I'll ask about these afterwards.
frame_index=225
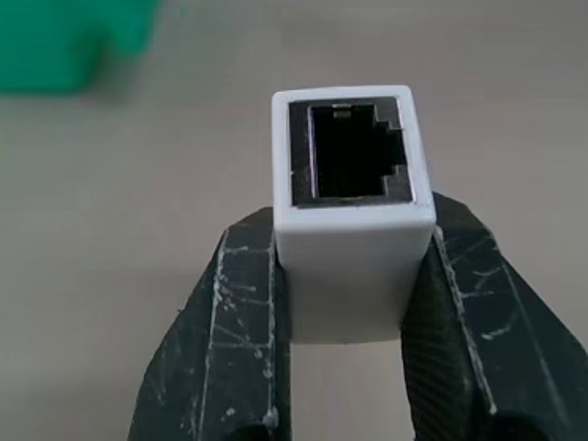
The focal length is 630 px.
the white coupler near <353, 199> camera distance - 74 mm
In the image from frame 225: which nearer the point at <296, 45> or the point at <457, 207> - the point at <457, 207>
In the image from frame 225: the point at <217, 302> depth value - 69 mm
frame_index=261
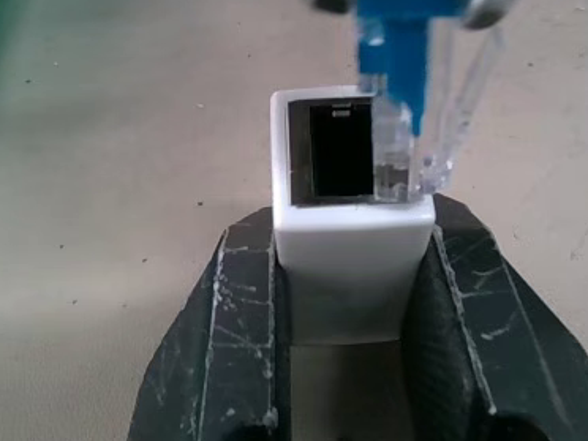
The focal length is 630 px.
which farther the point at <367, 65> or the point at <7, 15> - the point at <7, 15>
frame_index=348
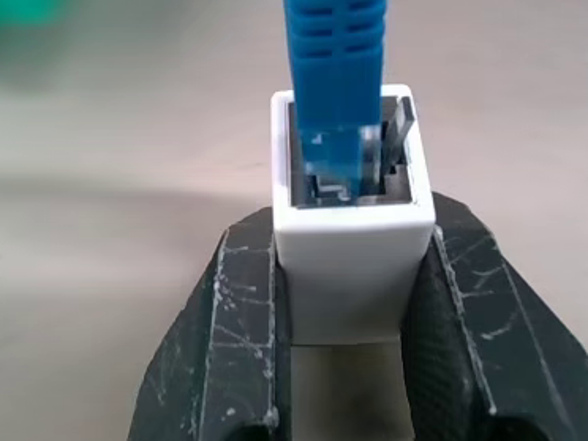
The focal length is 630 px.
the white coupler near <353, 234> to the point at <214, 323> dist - 19 mm
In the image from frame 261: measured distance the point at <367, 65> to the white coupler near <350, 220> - 19 mm
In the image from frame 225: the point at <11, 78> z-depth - 170 mm
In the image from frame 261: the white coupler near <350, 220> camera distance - 73 mm
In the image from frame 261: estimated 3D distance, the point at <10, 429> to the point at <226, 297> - 47 mm
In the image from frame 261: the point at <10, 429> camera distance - 93 mm
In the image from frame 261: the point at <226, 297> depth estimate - 70 mm
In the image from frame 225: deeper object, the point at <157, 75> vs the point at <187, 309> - the point at <157, 75>
